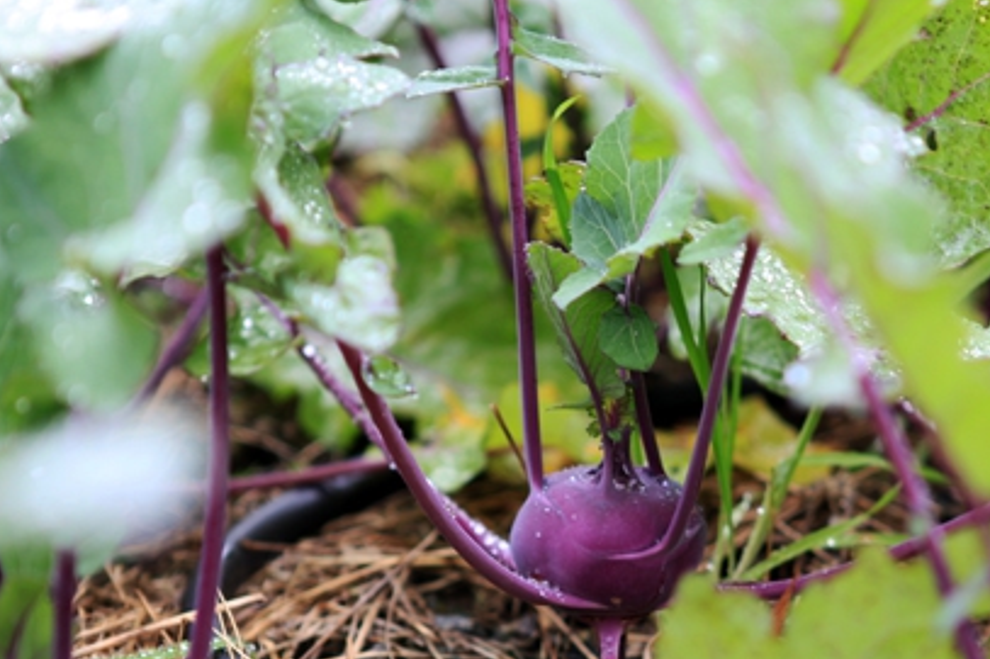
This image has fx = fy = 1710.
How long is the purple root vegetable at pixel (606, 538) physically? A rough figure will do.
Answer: I make the purple root vegetable at pixel (606, 538) about 0.06 m.
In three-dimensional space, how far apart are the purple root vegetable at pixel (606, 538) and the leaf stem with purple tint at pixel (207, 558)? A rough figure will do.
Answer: Looks like 0.16 m.
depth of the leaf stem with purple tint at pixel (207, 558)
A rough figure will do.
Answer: I'd estimate 0.47 m.
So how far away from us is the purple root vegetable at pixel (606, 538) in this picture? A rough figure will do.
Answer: Maybe 0.58 m.
